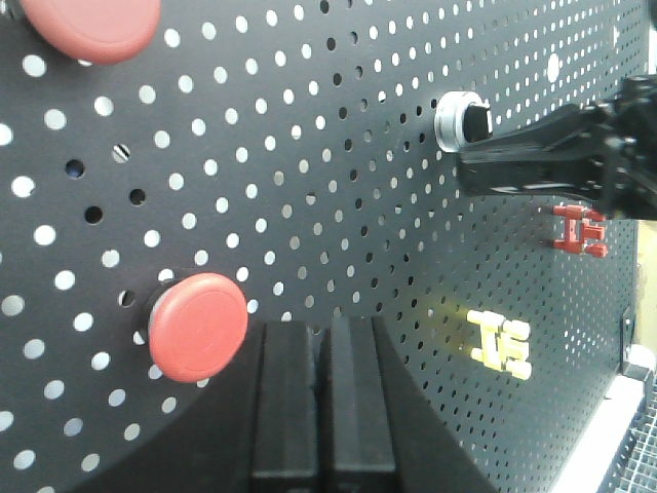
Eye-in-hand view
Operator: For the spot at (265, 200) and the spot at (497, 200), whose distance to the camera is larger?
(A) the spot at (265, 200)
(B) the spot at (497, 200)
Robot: B
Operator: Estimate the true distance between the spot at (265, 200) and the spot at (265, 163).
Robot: 1.6 centimetres
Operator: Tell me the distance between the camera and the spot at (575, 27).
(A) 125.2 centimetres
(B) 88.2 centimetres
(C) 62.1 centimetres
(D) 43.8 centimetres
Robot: D
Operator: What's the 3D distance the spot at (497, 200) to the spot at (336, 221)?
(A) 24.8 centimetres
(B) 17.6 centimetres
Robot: B
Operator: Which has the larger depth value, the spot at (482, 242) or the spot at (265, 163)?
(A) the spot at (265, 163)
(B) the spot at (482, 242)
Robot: B
